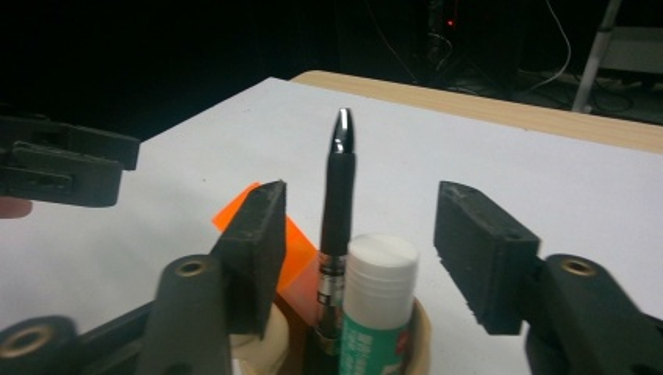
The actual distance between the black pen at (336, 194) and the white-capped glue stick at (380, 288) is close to 36 mm.
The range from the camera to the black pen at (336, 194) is 123 mm.
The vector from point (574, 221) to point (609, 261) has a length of 37 mm.
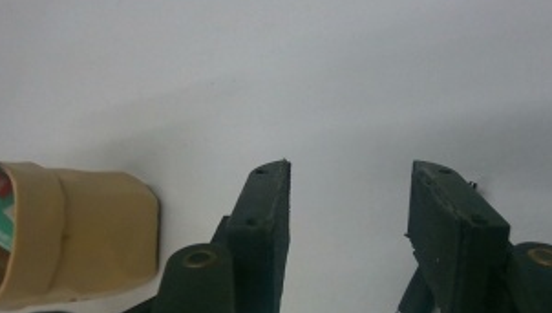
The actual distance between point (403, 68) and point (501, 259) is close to 115 mm.
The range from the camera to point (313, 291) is 173 mm.
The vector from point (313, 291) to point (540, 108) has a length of 116 mm.
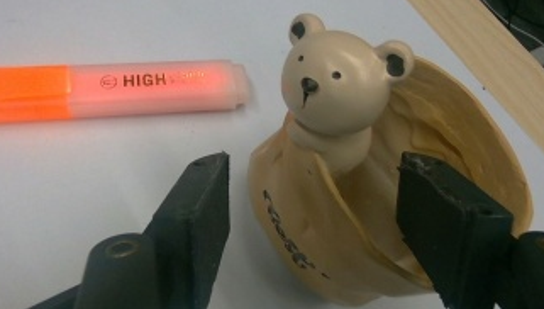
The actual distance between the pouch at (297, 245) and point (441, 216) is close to 60 mm.
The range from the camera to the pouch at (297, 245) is 128 mm.
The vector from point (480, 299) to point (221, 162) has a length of 64 mm.
